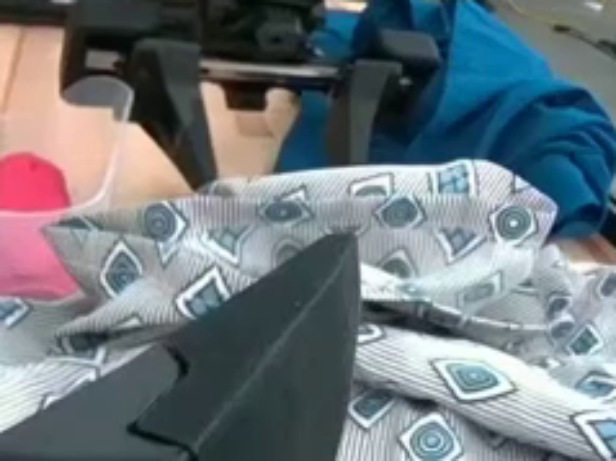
**Compare the depth of point x=614, y=160 and the grey diamond-patterned cloth near x=434, y=374; which is closer to the camera? Return JSON.**
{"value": "grey diamond-patterned cloth near x=434, y=374"}

**From where the camera is, is point x=418, y=212 the more distant one compared to point x=532, y=9? Return JSON.**
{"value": false}

**Checking: how far is point x=516, y=166 from my camera right now, in centimeters? No need to be exact. Return JSON.**
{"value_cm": 49}

**ok so point x=560, y=328 and point x=192, y=135, which one is further away from the camera in this shot
Return JSON.**
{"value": "point x=192, y=135"}

**If you stretched a string from point x=532, y=9 straight to the grey diamond-patterned cloth near x=434, y=374, how long would it be, in centimeters? No need to be exact. Return JSON.**
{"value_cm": 394}

